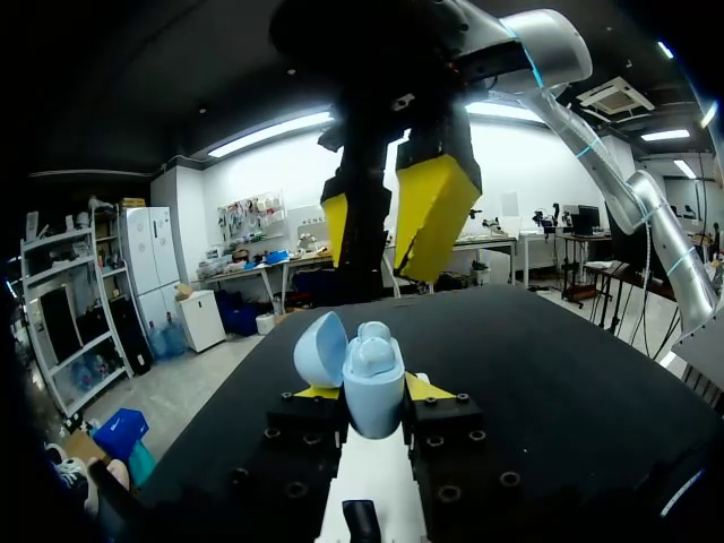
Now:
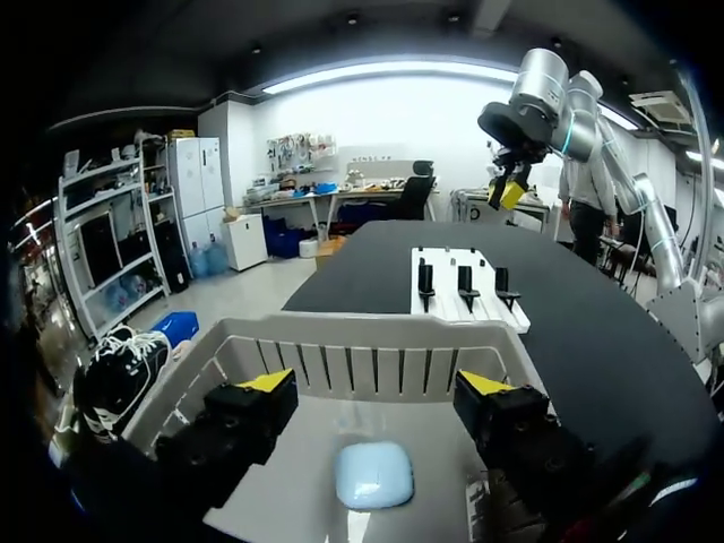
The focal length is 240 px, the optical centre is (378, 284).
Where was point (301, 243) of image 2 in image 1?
[258, 319]
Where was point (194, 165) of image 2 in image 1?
[145, 238]
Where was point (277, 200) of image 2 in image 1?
[230, 273]
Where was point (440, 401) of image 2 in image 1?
out of view
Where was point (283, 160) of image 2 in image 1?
[234, 228]
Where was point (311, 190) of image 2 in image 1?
[263, 260]
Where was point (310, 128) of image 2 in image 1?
[258, 192]
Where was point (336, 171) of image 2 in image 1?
[287, 237]
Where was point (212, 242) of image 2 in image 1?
[168, 321]
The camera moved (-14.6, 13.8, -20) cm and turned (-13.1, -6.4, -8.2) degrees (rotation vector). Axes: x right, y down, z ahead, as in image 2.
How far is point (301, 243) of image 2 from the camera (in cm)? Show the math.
In image 1: (258, 319)
Lens distortion: too large to triangulate
Depth ≈ 274.5 cm
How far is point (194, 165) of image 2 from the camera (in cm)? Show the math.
In image 1: (145, 238)
Lens distortion: too large to triangulate
Depth ≈ 210.9 cm
